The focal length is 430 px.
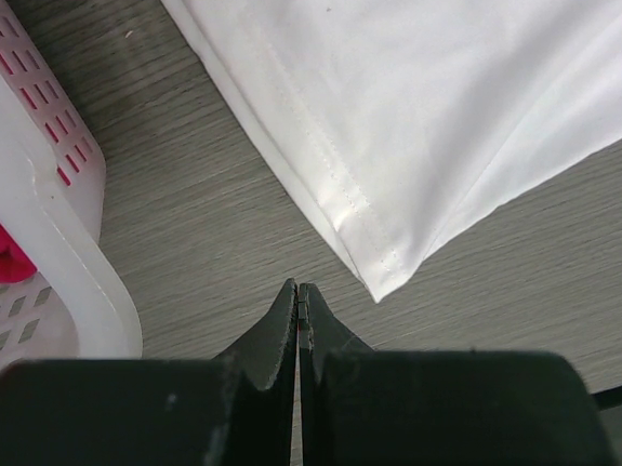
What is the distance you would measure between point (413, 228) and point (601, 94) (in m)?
0.097

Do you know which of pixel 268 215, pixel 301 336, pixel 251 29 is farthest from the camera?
pixel 268 215

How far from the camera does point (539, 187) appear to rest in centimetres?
20.4

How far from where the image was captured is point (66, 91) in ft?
0.550

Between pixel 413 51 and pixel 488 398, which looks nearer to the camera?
pixel 488 398

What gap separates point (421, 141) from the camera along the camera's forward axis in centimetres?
18.4

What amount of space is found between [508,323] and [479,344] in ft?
0.068

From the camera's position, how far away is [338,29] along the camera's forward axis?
0.530 ft

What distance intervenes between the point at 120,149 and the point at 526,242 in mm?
200

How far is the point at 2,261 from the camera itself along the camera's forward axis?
142 millimetres

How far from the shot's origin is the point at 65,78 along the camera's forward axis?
0.542ft

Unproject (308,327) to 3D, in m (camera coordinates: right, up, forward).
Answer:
(0.000, -0.022, 0.100)

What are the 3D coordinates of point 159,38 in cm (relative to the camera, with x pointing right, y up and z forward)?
(-5.8, 7.4, 16.1)

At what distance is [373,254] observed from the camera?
0.684ft

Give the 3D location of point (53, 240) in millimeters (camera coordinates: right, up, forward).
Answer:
(-50, -1, 82)

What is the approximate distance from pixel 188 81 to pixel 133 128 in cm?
3.1

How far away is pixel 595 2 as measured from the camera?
0.537ft

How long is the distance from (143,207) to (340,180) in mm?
91

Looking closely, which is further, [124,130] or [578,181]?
[578,181]

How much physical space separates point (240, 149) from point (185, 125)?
0.081ft

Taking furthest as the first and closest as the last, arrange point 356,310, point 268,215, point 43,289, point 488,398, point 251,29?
point 356,310, point 268,215, point 251,29, point 43,289, point 488,398

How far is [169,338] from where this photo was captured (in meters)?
0.232

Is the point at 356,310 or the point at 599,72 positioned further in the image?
the point at 356,310
